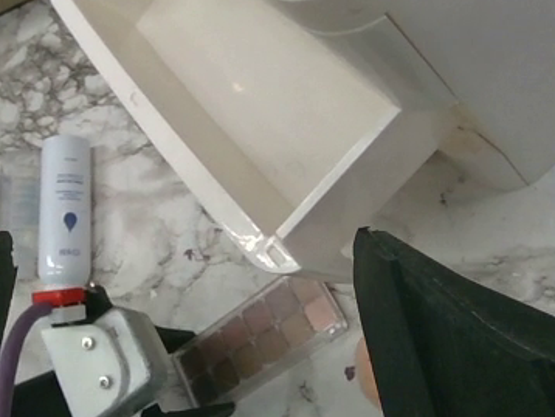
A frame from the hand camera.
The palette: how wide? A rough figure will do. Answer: 0.05 m
